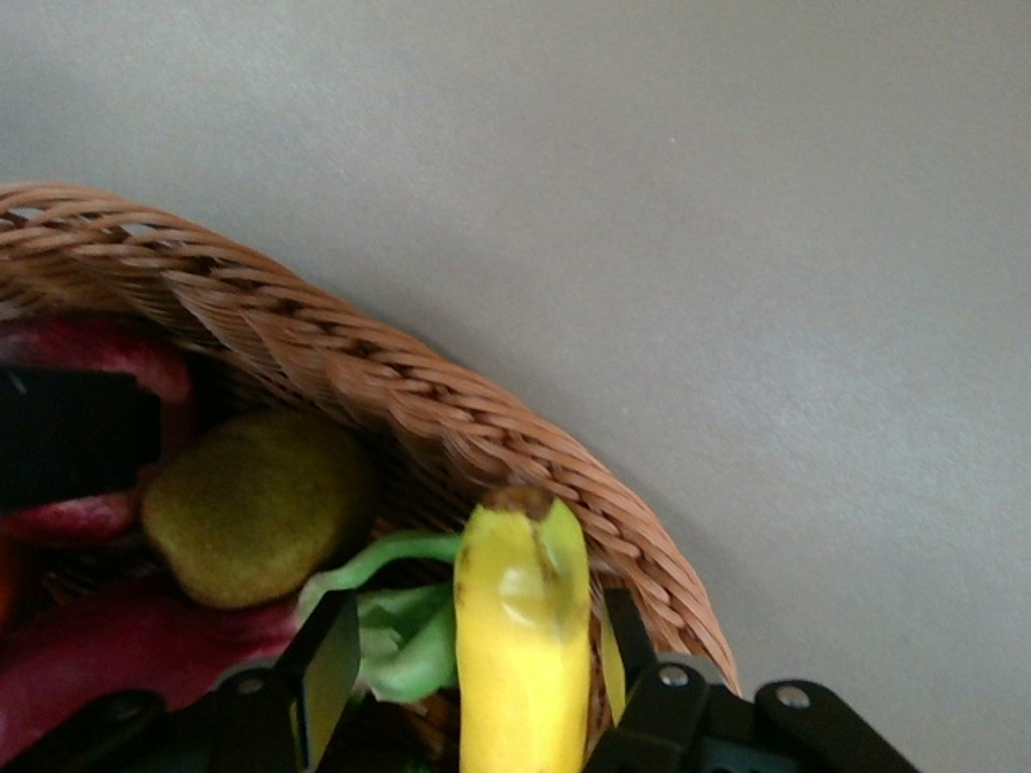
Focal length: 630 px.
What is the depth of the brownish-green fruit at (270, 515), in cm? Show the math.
Physical size ≈ 5.5 cm
Endpoints: (212, 430), (310, 574)
Apparent size = √((310 - 212)² + (574 - 430)²) = 174 px
Distance = focal length · physical size / apparent size = 630 · 5.5 / 174 = 19.9 cm
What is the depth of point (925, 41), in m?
0.213
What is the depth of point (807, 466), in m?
0.227
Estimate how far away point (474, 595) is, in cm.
15.4
